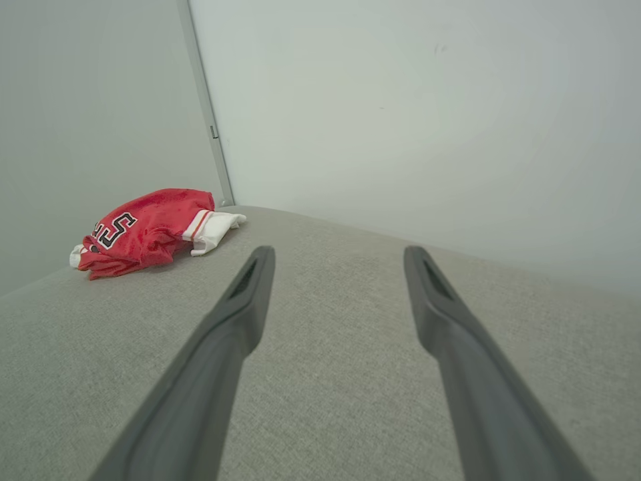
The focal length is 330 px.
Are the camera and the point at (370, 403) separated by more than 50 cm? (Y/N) N
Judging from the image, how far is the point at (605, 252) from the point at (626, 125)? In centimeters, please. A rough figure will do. Just about 18 cm.
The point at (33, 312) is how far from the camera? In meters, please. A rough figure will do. The camera is 0.38 m from the point at (33, 312).
